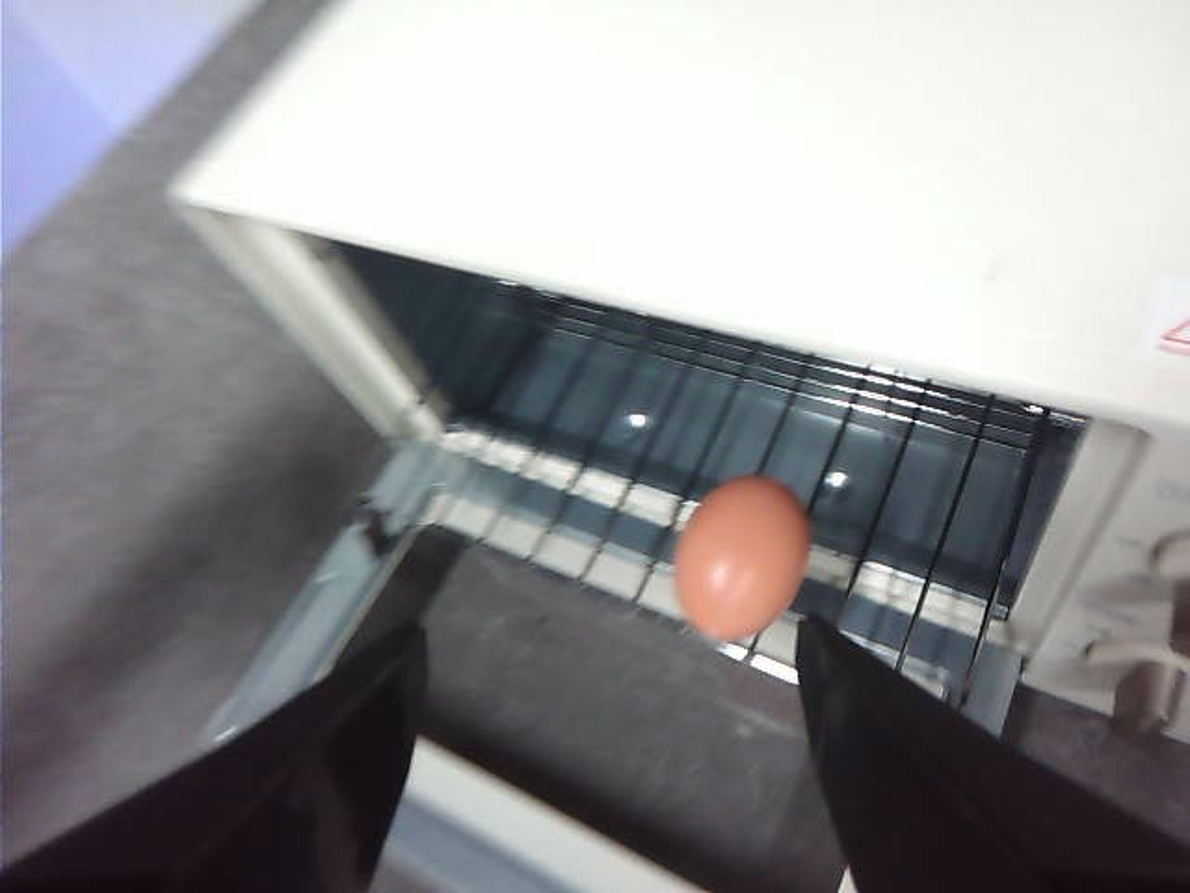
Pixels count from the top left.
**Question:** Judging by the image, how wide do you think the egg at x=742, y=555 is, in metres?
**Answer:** 0.044 metres

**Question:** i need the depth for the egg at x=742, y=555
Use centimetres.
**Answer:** 28.2 centimetres

